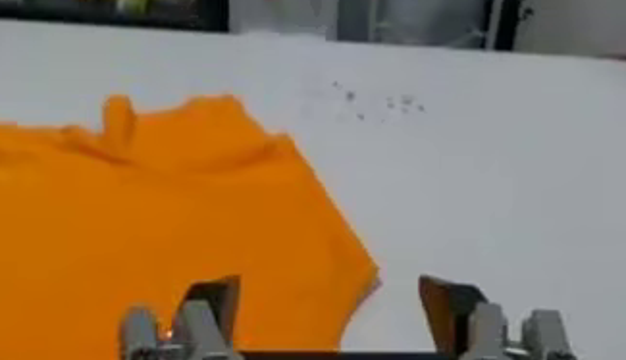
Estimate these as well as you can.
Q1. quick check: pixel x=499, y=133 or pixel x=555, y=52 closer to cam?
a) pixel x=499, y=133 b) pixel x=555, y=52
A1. a

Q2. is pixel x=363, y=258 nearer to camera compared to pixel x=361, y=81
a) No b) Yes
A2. b

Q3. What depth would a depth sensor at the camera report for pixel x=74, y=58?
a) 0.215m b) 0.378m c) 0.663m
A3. c

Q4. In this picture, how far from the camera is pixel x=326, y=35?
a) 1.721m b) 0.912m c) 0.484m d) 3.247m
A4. a

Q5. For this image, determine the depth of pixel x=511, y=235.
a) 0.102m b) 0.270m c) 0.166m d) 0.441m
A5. d

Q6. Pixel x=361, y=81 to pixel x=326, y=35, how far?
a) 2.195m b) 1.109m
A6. b

